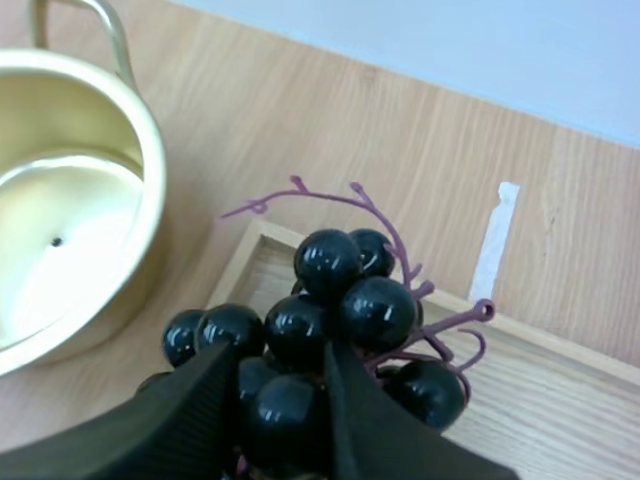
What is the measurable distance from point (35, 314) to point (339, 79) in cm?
23.5

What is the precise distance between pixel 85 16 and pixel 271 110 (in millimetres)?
166

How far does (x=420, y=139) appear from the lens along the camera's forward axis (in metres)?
0.284

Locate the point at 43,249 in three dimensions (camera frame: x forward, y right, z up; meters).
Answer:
(0.256, -0.159, -0.006)

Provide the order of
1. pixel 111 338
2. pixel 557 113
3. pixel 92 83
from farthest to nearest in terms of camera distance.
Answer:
pixel 557 113 → pixel 111 338 → pixel 92 83

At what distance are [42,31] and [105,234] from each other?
11.0 cm

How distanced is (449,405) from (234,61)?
0.897ft

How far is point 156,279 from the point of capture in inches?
9.55

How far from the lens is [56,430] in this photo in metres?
0.220

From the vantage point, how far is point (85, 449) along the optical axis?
60 mm

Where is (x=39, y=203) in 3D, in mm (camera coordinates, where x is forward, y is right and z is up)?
(265, -168, 22)

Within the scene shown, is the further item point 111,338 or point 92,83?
point 111,338

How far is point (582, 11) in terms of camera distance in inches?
12.02

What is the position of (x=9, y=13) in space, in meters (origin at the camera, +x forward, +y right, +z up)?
(0.329, -0.230, 0.168)

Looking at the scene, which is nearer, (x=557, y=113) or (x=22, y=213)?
(x=22, y=213)

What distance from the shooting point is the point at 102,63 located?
0.310m

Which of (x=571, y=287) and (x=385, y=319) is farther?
(x=571, y=287)

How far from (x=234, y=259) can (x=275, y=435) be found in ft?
0.469

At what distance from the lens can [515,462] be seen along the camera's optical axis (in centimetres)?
20.5

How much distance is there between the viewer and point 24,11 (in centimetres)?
33.0

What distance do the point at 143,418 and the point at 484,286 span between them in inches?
8.34

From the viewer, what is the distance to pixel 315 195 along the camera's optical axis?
0.268 meters

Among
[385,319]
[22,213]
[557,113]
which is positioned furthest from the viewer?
[557,113]
